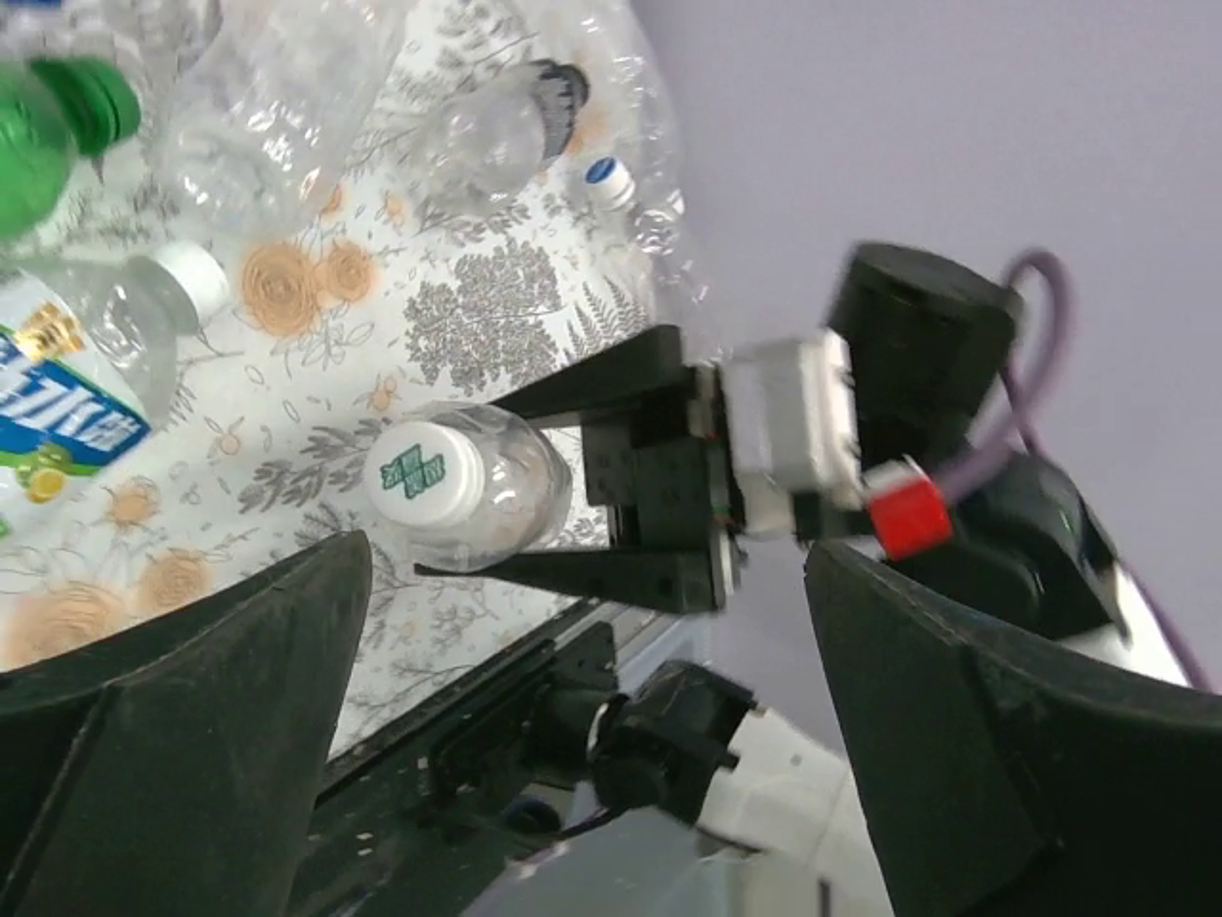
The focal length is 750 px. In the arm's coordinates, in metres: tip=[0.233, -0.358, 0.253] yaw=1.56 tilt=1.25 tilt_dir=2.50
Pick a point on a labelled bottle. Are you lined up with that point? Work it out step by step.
Labelled bottle: pixel (472, 482)
Where the gripper would land if it went straight down: (25, 512)
Offset right in the picture ≈ 0.033 m
Offset up in the picture ≈ 0.012 m
Picture right, in the arm's axes = (cos(yaw), sin(yaw)) = (cos(1.56), sin(1.56)) = (0.011, 1.000)
Picture up, in the arm's axes = (-sin(yaw), cos(yaw)) = (-1.000, 0.011)
Move = offset right · picture right + offset up · picture up = 0.033 · (0.011, 1.000) + 0.012 · (-1.000, 0.011) = (-0.012, 0.033) m
Goal = tip + move = (0.233, -0.358) + (-0.012, 0.033) = (0.221, -0.325) m
Distance to move = √((-0.012)² + 0.033²) = 0.035 m
Lined up (within 0.02 m)? 0.035 ≥ 0.02, so no
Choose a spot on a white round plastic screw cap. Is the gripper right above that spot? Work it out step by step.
White round plastic screw cap: pixel (422, 467)
Where the gripper would land if it went straight down: (25, 512)
Offset right in the picture ≈ 0.023 m
Offset up in the picture ≈ 0.016 m
Picture right, in the arm's axes = (cos(yaw), sin(yaw)) = (cos(1.56), sin(1.56)) = (0.011, 1.000)
Picture up, in the arm's axes = (-sin(yaw), cos(yaw)) = (-1.000, 0.011)
Move = offset right · picture right + offset up · picture up = 0.023 · (0.011, 1.000) + 0.016 · (-1.000, 0.011) = (-0.016, 0.023) m
Goal = tip + move = (0.233, -0.358) + (-0.016, 0.023) = (0.217, -0.335) m
Distance to move = √((-0.016)² + 0.023²) = 0.028 m
Lined up (within 0.02 m)? 0.028 ≥ 0.02, so no
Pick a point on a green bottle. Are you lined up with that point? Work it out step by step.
Green bottle: pixel (65, 106)
Where the gripper would land if it went straight down: (25, 512)
Offset right in the picture ≈ -0.003 m
Offset up in the picture ≈ 0.135 m
Picture right, in the arm's axes = (cos(yaw), sin(yaw)) = (cos(1.56), sin(1.56)) = (0.011, 1.000)
Picture up, in the arm's axes = (-sin(yaw), cos(yaw)) = (-1.000, 0.011)
Move = offset right · picture right + offset up · picture up = -0.003 · (0.011, 1.000) + 0.135 · (-1.000, 0.011) = (-0.135, -0.002) m
Goal = tip + move = (0.233, -0.358) + (-0.135, -0.002) = (0.098, -0.360) m
Distance to move = √((-0.135)² + (-0.002)²) = 0.135 m
Lined up (within 0.02 m)? 0.135 ≥ 0.02, so no
